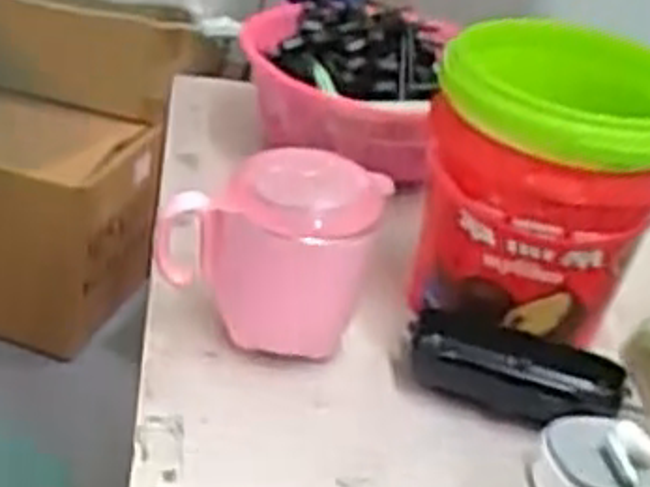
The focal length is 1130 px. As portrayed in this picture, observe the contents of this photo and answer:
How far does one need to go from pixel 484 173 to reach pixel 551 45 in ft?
0.333

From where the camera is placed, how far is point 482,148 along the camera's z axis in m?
0.570

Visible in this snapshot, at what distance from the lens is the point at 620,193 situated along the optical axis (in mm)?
569

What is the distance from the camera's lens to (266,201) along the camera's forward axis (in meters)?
0.555

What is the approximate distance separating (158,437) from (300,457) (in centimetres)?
6.7

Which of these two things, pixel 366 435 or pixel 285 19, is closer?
pixel 366 435

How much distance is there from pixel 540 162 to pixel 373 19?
0.263 meters

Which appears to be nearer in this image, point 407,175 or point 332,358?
point 332,358

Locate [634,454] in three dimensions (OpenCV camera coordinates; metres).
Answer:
(0.139, 0.096, 0.529)

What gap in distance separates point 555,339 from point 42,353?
120.8 centimetres

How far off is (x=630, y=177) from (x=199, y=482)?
10.00 inches

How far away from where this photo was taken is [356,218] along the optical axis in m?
0.557

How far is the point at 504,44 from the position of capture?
2.056ft

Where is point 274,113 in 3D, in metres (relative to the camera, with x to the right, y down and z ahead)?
(-0.035, -0.090, 0.782)

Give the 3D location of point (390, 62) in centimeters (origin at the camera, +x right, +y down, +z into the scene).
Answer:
(4.2, -11.8, 75.4)

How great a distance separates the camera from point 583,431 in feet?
1.788

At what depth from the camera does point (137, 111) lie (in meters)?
1.626

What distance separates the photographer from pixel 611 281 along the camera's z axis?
61.1 centimetres

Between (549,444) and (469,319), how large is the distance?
90mm

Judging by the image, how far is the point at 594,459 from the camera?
0.535m

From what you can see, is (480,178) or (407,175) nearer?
(480,178)
